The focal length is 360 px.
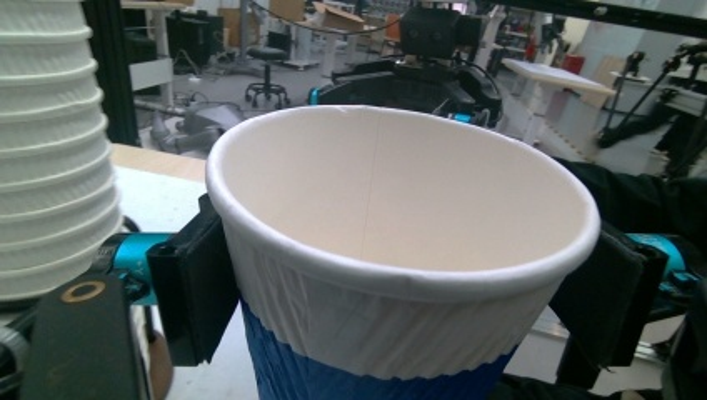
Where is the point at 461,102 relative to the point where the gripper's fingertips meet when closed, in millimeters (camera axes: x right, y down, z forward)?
(61, -71, 124)

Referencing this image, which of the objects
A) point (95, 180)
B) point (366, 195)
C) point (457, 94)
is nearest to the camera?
point (366, 195)

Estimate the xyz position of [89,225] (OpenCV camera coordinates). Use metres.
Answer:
(-0.134, 0.013, 0.181)

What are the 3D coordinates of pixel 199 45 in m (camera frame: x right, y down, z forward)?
(-1.558, -1.554, 3.633)

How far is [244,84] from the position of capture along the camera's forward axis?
357.1cm

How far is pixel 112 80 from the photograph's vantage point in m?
1.18

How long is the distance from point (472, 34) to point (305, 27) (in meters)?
2.33

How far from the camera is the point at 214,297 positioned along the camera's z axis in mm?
75

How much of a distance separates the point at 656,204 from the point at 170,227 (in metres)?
0.54

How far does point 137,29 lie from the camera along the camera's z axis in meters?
2.84

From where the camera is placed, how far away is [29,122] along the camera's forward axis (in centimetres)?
14.8

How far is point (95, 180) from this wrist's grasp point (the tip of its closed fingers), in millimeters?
157

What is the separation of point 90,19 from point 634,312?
4.719ft

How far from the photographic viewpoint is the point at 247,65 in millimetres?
3872

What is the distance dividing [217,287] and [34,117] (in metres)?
0.13

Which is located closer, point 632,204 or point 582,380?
point 632,204

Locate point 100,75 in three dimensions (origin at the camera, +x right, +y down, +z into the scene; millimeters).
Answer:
(-820, -402, 1165)

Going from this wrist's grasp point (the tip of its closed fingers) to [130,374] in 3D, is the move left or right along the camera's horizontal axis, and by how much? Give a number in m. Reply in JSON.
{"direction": "left", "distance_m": 0.039}

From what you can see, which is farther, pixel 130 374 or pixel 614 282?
pixel 614 282

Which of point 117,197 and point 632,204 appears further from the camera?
point 632,204

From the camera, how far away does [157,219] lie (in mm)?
460

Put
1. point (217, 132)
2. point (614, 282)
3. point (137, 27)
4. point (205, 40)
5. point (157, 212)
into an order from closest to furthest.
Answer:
1. point (614, 282)
2. point (157, 212)
3. point (217, 132)
4. point (137, 27)
5. point (205, 40)

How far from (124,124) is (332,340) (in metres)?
1.46

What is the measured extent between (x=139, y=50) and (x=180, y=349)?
300.9 cm

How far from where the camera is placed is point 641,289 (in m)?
0.06

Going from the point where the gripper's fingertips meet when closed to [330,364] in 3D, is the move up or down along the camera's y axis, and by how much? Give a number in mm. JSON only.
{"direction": "down", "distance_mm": 21}

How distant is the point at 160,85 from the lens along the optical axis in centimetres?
255.6
